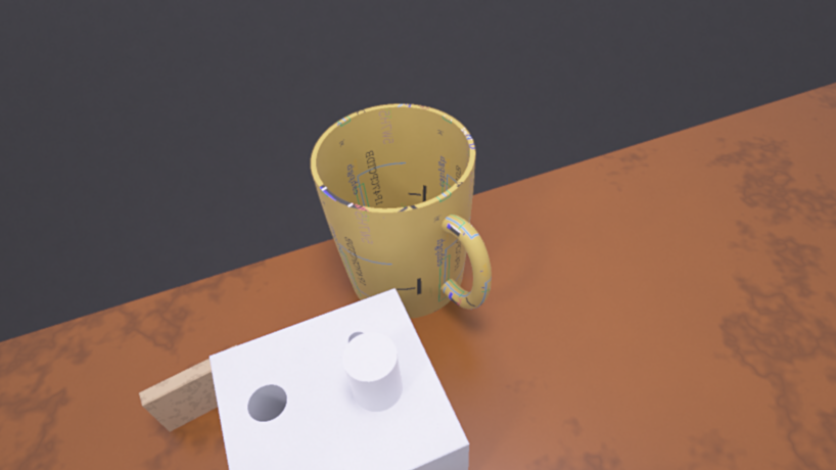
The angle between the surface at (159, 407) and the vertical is 0°.
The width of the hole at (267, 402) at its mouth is 0.7 inches.
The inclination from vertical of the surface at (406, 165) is 3°.
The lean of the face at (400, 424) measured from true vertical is 90°.
